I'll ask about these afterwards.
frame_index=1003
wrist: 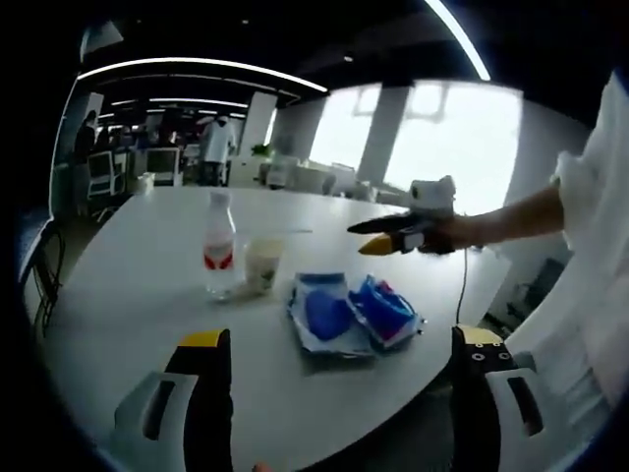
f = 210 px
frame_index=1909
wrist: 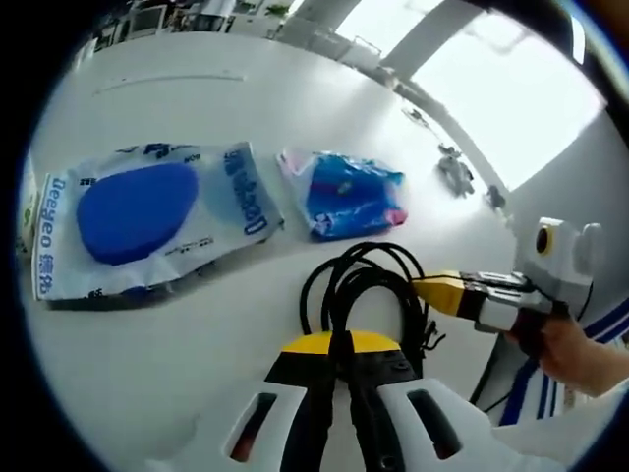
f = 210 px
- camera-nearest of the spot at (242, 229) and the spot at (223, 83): spot at (242, 229)
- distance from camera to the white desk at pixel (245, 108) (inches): 8.2
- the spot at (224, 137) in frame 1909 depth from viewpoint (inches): 6.7
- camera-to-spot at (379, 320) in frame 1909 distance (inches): 6.6
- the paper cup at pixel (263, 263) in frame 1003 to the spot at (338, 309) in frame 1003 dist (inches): 6.1
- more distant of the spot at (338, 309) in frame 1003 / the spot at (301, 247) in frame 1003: spot at (301, 247) in frame 1003
